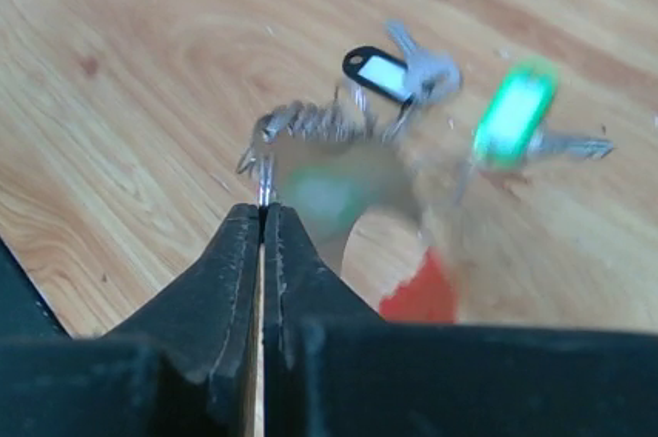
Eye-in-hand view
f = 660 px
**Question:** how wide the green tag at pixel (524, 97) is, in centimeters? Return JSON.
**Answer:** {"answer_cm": 2.2}

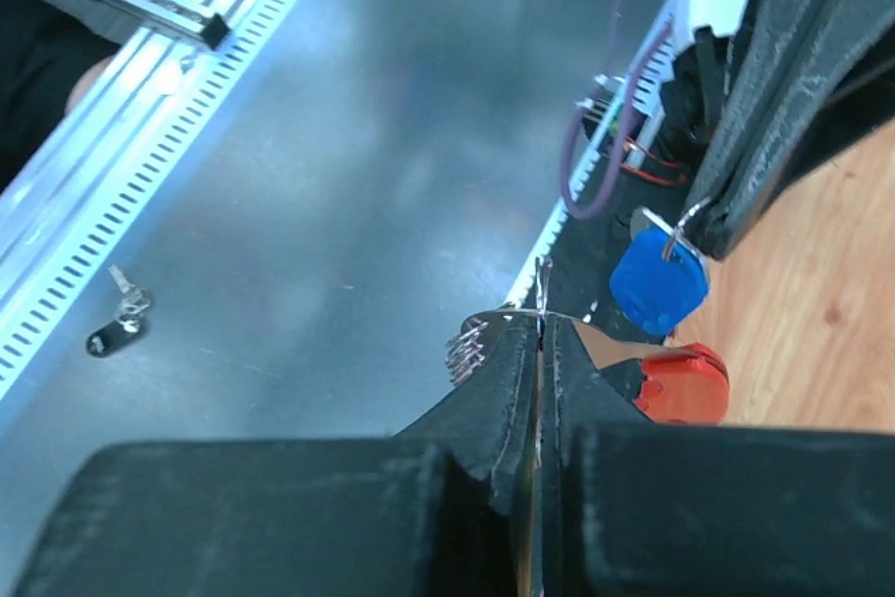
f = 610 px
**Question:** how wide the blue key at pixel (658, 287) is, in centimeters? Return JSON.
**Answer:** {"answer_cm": 2.0}

